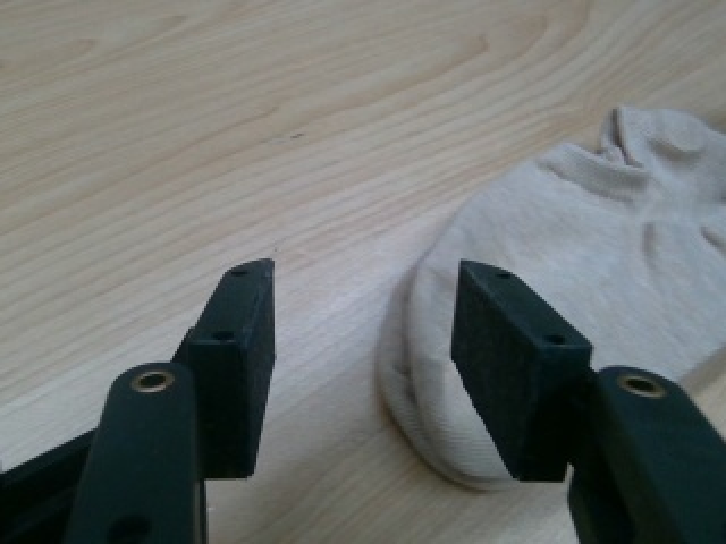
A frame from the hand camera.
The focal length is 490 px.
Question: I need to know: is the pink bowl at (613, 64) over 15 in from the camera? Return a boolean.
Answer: No pink bowl in this image.

